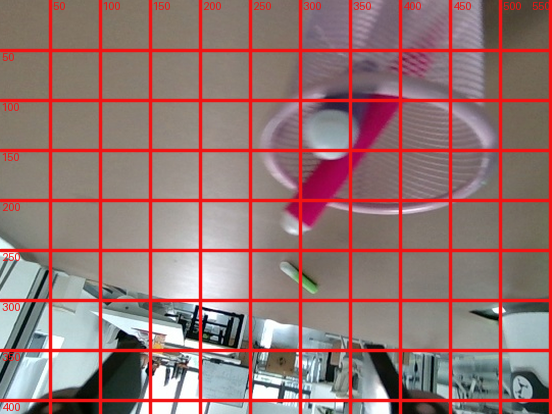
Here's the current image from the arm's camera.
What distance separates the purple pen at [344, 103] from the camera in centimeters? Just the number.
13.9
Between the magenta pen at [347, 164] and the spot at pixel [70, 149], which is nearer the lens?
magenta pen at [347, 164]
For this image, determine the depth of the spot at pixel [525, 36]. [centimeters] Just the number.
19.5
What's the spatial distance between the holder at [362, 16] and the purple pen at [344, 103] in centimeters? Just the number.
3.9
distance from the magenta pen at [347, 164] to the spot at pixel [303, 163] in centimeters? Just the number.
2.1
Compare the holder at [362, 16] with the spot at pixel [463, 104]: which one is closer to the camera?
spot at pixel [463, 104]
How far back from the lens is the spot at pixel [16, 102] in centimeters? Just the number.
35.2
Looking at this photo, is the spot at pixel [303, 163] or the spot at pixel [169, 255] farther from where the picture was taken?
spot at pixel [169, 255]
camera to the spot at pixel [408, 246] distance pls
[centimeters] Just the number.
46.7
